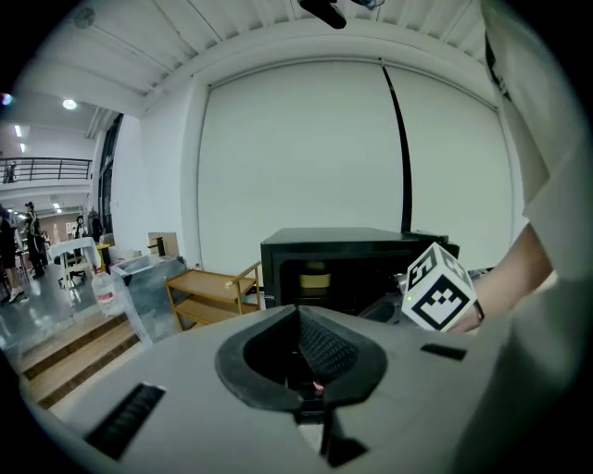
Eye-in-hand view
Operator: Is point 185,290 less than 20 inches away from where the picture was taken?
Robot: no
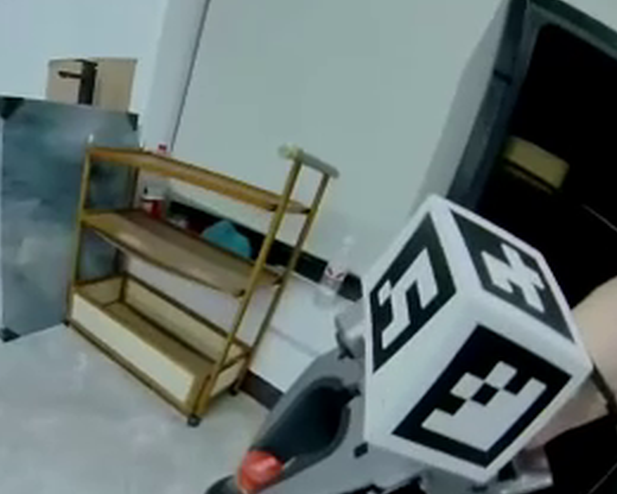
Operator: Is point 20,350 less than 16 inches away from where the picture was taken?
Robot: no
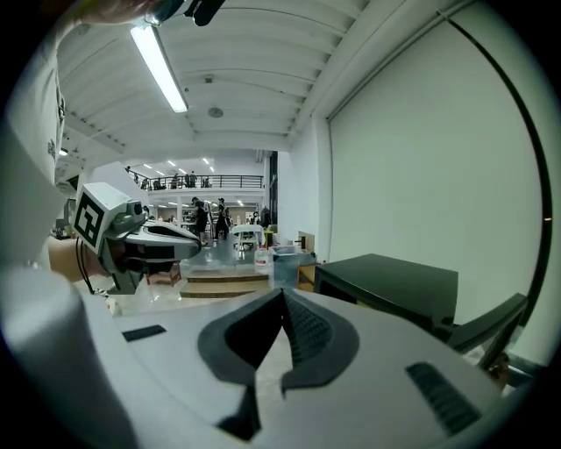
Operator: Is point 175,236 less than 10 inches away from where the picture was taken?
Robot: yes
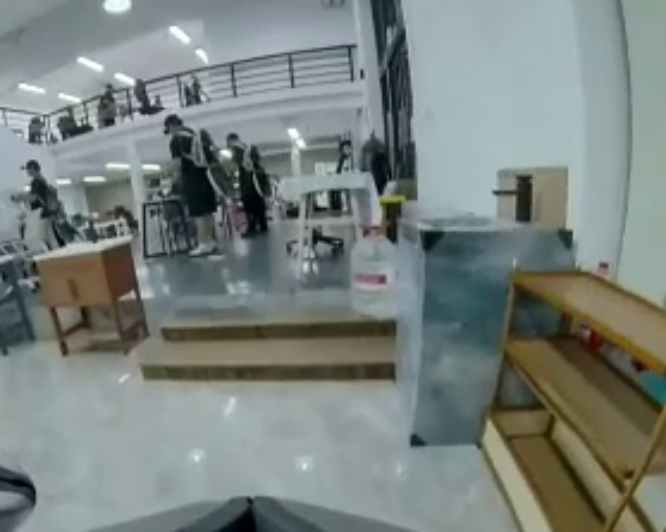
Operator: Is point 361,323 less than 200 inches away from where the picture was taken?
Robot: yes
